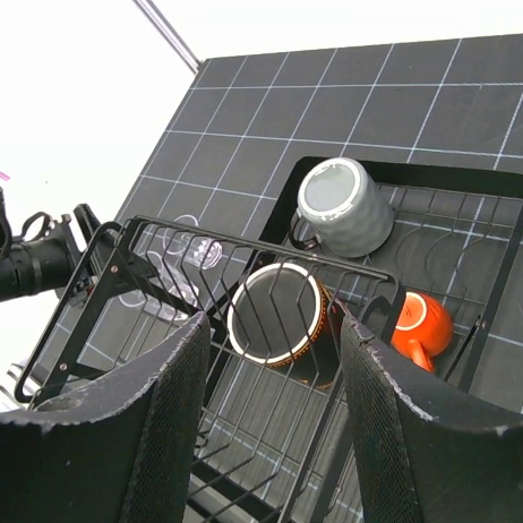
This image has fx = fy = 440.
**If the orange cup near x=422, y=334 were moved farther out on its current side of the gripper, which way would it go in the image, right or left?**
right

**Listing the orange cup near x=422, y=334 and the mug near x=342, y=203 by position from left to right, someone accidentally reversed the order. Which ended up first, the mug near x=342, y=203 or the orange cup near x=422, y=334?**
the orange cup

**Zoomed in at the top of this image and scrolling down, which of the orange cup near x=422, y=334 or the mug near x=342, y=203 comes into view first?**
the mug

